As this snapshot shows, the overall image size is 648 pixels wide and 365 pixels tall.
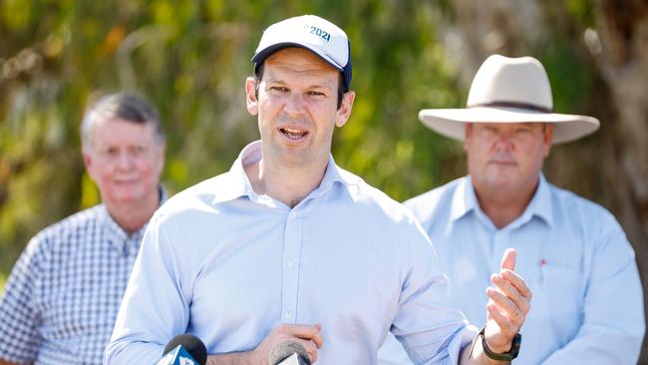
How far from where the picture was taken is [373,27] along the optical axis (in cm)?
1571

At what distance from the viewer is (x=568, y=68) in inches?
538

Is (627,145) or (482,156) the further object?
(627,145)

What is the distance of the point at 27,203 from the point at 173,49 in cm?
298

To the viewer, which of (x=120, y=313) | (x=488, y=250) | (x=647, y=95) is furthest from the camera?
(x=647, y=95)

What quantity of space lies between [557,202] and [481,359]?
346cm

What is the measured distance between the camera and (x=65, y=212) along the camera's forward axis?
19.0m

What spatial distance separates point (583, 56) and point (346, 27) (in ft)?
6.16

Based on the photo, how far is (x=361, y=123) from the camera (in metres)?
16.9

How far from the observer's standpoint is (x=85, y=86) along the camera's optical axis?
18.0 meters

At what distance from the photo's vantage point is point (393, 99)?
54.6 ft

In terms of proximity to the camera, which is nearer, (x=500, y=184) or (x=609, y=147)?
(x=500, y=184)

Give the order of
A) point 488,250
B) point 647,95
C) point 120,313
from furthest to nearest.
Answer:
point 647,95, point 488,250, point 120,313

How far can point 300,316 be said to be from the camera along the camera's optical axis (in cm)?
602

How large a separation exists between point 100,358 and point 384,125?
7.82 m

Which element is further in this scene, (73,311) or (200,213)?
(73,311)

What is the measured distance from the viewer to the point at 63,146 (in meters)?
18.8

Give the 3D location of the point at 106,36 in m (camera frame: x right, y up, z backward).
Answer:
(-1.66, 1.11, -18.16)

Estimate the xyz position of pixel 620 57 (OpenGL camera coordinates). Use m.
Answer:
(1.67, 0.70, -13.41)

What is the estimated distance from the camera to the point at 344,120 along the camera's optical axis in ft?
21.1

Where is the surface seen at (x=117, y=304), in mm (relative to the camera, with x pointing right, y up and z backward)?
(-792, -467, -9133)

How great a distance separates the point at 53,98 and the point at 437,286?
12.4 meters

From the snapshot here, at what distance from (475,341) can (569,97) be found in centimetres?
760
